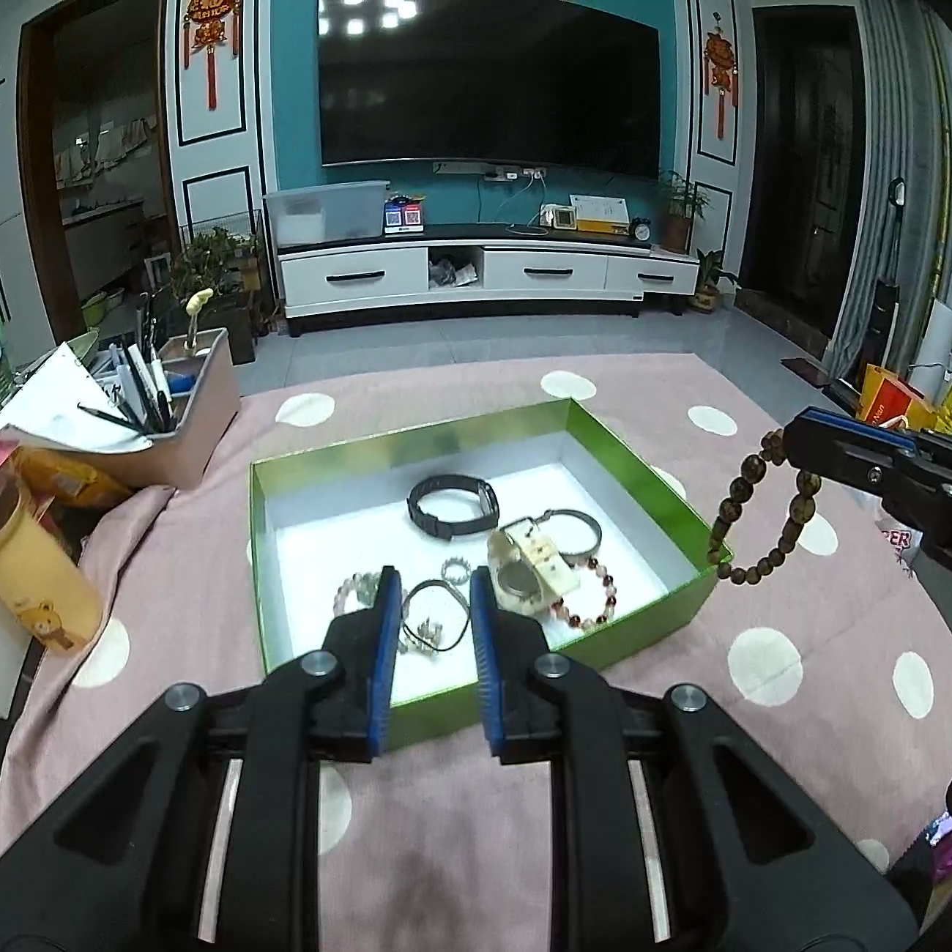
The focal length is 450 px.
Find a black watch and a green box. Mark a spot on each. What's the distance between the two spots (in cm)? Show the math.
Black watch: at (442, 530), depth ≈ 34.1 cm
Green box: at (329, 513), depth ≈ 36.2 cm
Offset across the image ≈ 9.3 cm
Depth offset = 36.2 - 34.1 = 2.1 cm
Straight-line distance = √(offset across the image² + depth offset²) = √(9.3² + 2.1²) = 9.5 cm
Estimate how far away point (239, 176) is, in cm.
155.2
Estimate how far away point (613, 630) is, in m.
0.210
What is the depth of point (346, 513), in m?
0.368
